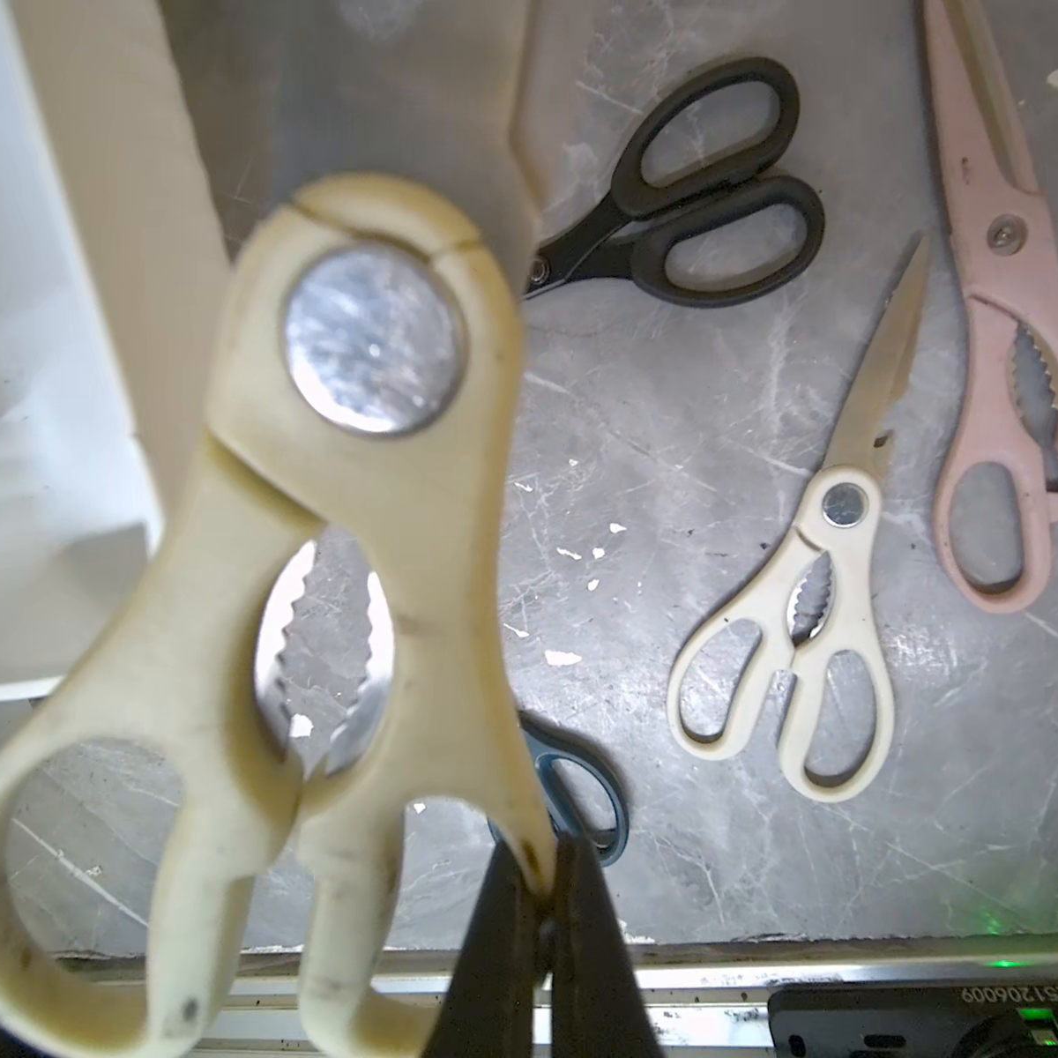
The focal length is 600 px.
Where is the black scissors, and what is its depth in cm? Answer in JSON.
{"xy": [555, 747], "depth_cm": 27.2}
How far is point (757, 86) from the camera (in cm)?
20.8
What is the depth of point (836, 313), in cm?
21.4
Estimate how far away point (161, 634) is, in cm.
7.0
